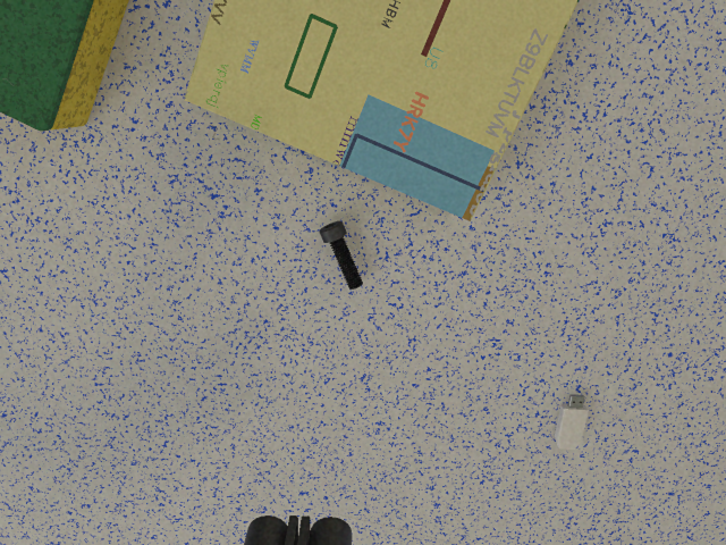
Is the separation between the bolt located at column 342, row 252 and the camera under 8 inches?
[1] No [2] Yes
1
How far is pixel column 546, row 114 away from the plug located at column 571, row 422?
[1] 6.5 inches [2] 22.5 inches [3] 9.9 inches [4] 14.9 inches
1
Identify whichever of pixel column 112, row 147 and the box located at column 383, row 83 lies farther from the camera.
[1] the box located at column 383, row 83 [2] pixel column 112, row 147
2
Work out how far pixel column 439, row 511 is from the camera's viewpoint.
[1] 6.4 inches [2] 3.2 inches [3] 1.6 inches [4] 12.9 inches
4
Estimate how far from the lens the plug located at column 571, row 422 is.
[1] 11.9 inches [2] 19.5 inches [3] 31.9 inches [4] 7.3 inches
1
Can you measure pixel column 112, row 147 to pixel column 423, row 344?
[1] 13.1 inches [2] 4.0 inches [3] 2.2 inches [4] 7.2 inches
4
